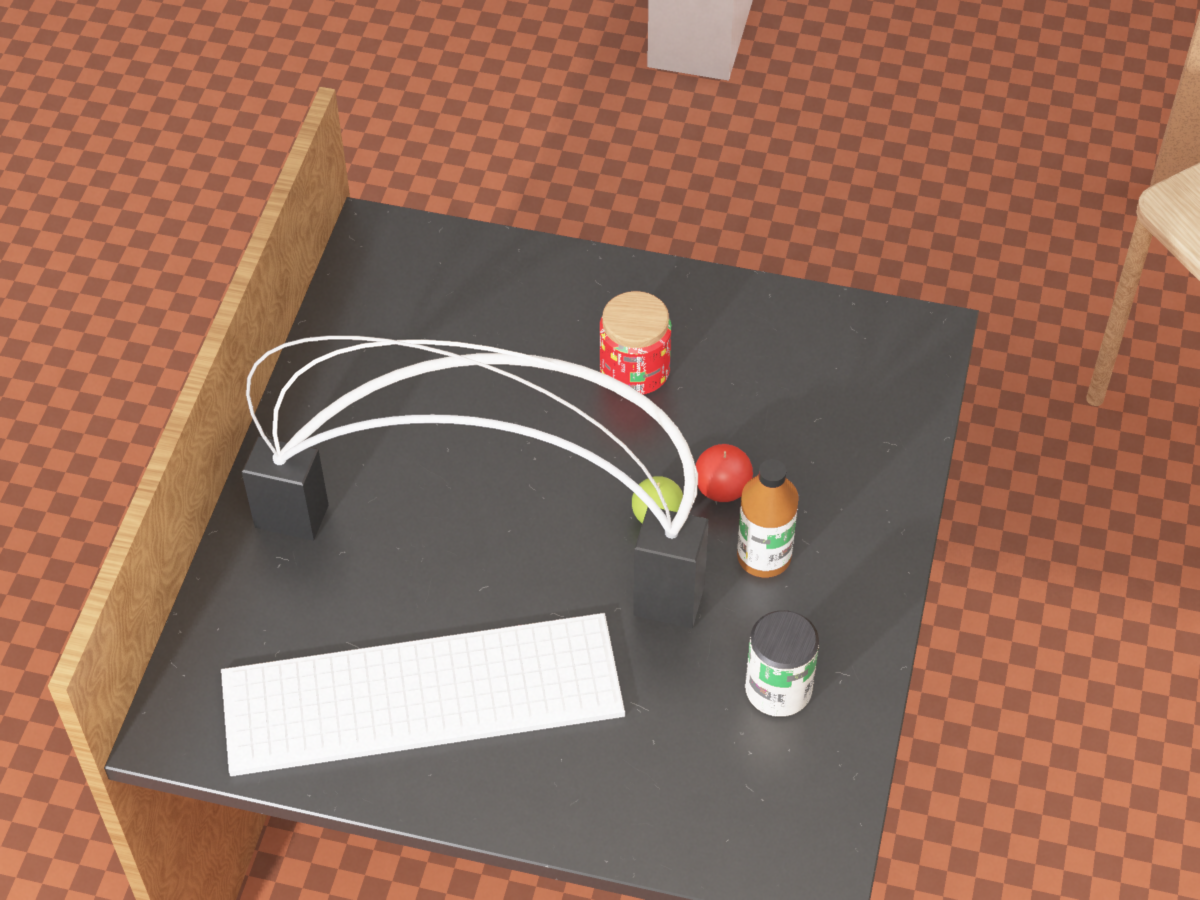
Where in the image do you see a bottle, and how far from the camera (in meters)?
(767, 521), 2.426 meters

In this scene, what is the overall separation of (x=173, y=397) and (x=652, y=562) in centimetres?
137.0

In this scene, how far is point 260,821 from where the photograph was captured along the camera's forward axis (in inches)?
119.89

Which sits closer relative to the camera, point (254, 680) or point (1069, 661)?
point (254, 680)

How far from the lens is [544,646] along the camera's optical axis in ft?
8.018

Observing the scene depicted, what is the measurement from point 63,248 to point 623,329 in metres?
1.467

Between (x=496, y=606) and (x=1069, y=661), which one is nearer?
(x=496, y=606)

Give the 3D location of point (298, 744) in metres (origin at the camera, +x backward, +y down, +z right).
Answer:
(-2.372, 0.320, -0.328)

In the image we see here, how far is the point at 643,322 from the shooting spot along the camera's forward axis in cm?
260.8

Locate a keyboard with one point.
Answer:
(419,694)

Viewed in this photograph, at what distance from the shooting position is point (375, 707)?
239.9cm

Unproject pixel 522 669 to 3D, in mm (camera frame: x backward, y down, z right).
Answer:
(-2430, 245, -86)

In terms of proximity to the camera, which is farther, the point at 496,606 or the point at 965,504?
the point at 965,504

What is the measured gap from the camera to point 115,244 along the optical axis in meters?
3.715

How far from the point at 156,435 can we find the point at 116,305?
289mm

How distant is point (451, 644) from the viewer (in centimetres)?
244.6

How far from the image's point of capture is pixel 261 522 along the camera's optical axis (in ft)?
8.355

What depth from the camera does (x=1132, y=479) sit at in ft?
11.193

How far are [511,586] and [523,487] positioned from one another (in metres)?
0.140
